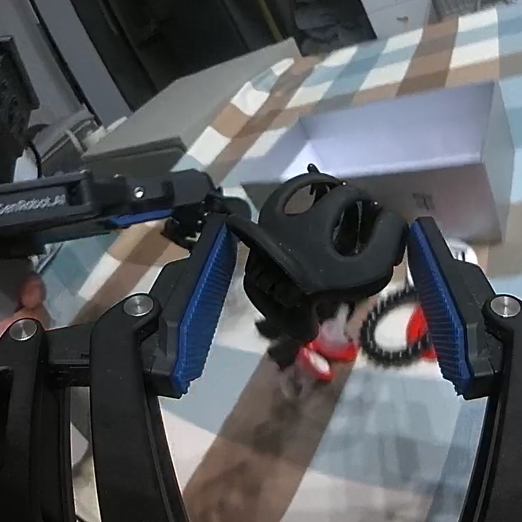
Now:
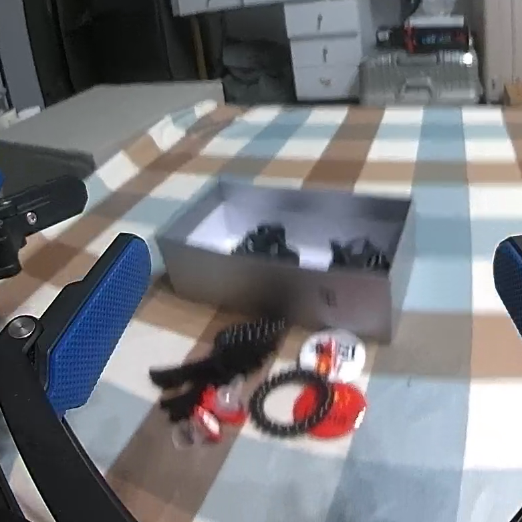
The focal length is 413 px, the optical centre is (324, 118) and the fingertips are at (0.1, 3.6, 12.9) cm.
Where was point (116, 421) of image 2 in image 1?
[227, 381]
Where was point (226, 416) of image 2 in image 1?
[335, 353]
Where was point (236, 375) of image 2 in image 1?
[342, 308]
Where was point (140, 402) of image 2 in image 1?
[249, 356]
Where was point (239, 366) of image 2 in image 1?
[345, 298]
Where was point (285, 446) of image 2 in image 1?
[400, 374]
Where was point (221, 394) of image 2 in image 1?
[327, 331]
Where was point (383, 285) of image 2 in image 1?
[482, 177]
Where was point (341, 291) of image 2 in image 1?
[438, 192]
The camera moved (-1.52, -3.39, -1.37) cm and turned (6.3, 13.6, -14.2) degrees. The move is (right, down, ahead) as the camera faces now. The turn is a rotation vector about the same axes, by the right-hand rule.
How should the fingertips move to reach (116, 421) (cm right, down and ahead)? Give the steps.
Match in image 1: (227, 381)
Lens distortion: too large to triangulate
Estimated depth ≈ 18.5 cm
Right of the camera ≈ -13.2 cm
Down from the camera ≈ 19.3 cm
From the fingertips = (right, down, depth) − fingertips = (-13.2, 19.3, 18.5) − (0.1, 3.6, 12.9) = (-13.3, 15.7, 5.6) cm
Would the fingertips close on that exact spot? no
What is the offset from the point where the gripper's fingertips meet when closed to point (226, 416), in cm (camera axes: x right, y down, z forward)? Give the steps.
Match in image 1: (335, 353)
Lens distortion: too large to triangulate
Estimated depth ≈ 19.1 cm
Right of the camera ≈ -5.7 cm
Down from the camera ≈ 17.4 cm
From the fingertips = (right, down, depth) − fingertips = (-5.7, 17.4, 19.1) − (0.1, 3.6, 12.9) = (-5.8, 13.8, 6.2) cm
Would the fingertips close on that exact spot? no
